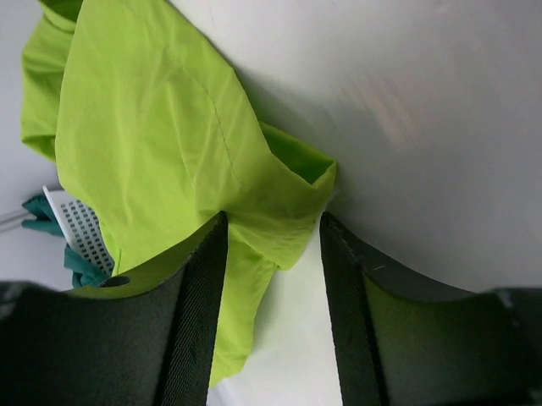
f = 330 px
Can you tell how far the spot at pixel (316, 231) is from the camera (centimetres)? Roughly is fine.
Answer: 17cm or so.
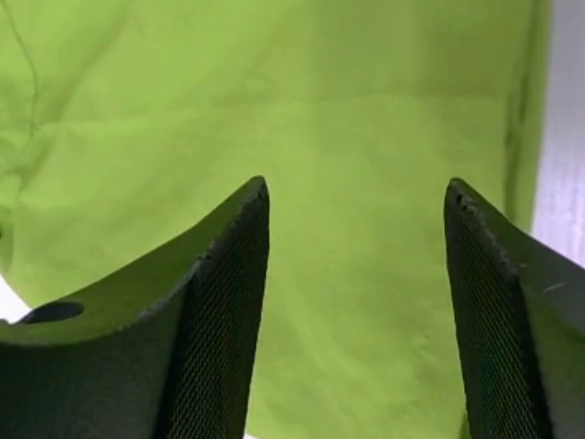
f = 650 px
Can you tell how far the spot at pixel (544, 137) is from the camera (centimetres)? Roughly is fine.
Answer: 20cm or so.
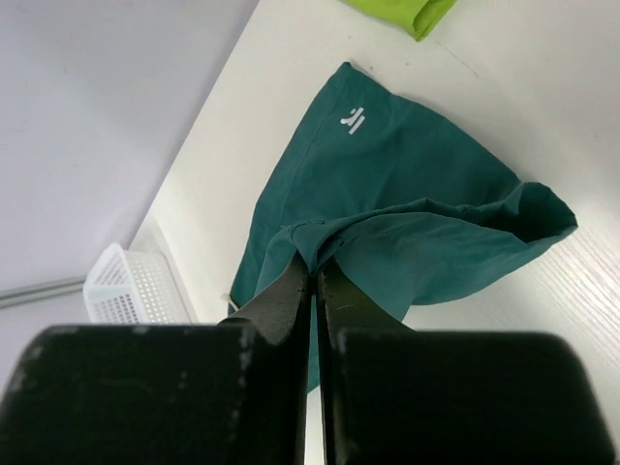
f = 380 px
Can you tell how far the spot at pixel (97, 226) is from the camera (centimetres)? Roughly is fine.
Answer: 74cm or so.
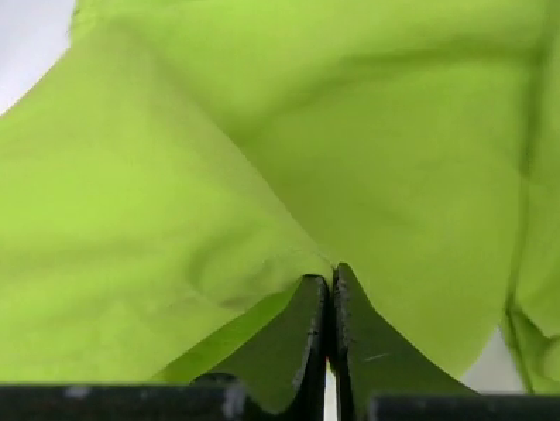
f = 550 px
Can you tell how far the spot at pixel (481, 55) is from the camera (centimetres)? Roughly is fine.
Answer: 27cm or so.
